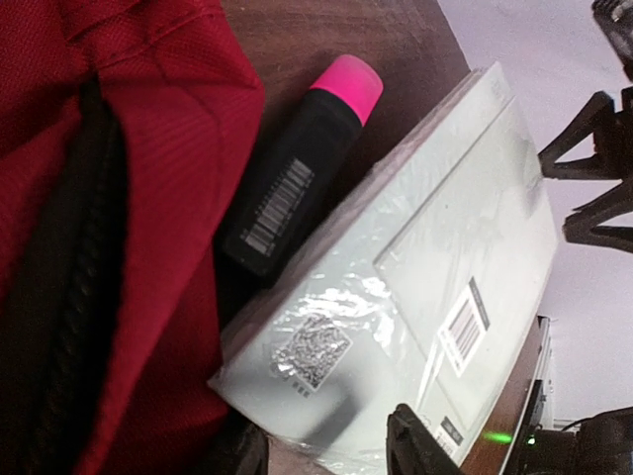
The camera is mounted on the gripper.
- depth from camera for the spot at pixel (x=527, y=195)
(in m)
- 0.174 meters
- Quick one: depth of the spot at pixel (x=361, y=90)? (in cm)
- 12.5 centimeters
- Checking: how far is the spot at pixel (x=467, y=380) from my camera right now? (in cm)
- 13.6 centimeters
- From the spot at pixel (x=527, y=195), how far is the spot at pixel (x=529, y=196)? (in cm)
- 0.3 centimeters
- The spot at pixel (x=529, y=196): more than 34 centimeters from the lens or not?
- No
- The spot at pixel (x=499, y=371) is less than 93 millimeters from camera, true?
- No
